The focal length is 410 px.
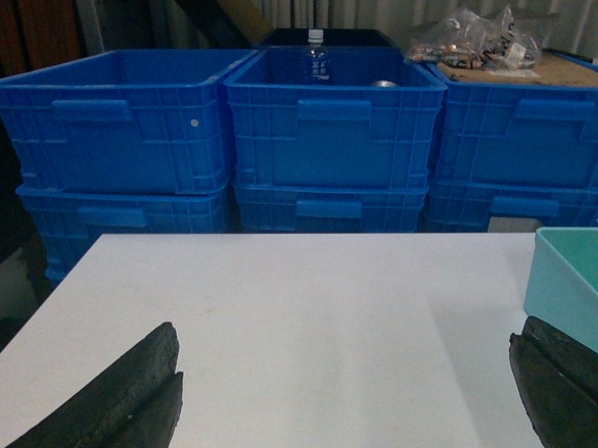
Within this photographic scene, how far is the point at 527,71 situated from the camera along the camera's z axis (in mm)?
761

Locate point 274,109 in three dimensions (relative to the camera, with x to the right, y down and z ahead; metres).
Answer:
(-0.035, -0.164, 0.597)

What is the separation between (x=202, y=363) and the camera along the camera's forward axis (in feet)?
1.35

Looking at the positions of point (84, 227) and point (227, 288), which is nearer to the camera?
point (227, 288)

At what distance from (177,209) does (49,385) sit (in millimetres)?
297

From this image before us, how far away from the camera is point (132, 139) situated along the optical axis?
0.58 m

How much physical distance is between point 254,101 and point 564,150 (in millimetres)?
479

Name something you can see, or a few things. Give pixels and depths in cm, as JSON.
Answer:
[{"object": "box", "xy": [580, 287], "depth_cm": 34.9}]

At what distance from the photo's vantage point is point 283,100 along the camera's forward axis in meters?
0.59

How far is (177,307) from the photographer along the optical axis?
49.1 centimetres

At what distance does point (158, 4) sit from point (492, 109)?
0.99 meters

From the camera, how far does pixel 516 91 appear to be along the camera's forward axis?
1.947ft

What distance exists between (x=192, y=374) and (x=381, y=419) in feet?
0.60

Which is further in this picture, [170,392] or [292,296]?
[292,296]

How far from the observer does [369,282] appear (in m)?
0.53

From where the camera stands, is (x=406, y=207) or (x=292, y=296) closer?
(x=292, y=296)

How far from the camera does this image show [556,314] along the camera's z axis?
395 millimetres

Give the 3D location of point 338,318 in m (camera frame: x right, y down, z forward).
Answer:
(0.045, 0.108, 0.465)
